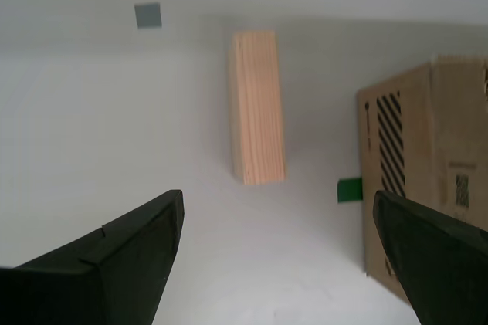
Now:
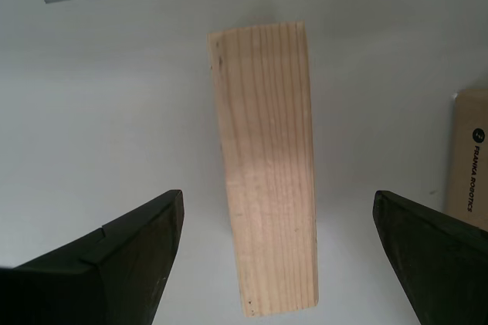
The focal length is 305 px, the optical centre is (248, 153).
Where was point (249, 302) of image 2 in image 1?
[248, 172]
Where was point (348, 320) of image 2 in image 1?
[308, 244]
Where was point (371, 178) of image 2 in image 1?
[315, 137]
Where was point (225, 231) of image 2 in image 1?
[226, 169]
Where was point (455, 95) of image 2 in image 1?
[355, 92]
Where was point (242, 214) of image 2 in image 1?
[247, 118]
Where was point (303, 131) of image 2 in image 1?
[276, 78]
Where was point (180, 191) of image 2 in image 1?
on the gripper
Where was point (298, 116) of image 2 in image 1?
[273, 71]
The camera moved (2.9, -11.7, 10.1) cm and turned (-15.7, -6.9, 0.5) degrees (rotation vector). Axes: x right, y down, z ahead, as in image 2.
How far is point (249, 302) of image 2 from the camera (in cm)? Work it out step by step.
In image 1: (248, 172)
Lens distortion: small
Without the rotation = (248, 172) rotated by (15.7, 6.9, -0.5) degrees = (285, 87)
Parallax in y = 87 - 302 = -215 px
Pixels from centre = 87 - 153 = -66 px
Depth = (focal length * move down - pixels from centre * move ahead) / parallax = (305 * (-11.7) - (-66) * 10.1) / (-215) = (-3568.5 - (-666.6)) / (-215) = -2901.9 / (-215) = 13.5 cm
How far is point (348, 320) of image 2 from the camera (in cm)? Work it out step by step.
In image 1: (308, 244)
Lens distortion: small
Without the rotation = (308, 244) rotated by (15.7, 6.9, -0.5) degrees = (344, 159)
Parallax in y = 159 - 320 = -161 px
Pixels from centre = 159 - 153 = 6 px
Depth = (focal length * move down - pixels from centre * move ahead) / parallax = (305 * (-11.7) - 6 * 10.1) / (-161) = (-3568.5 - 60.6) / (-161) = -3629.1 / (-161) = 22.5 cm
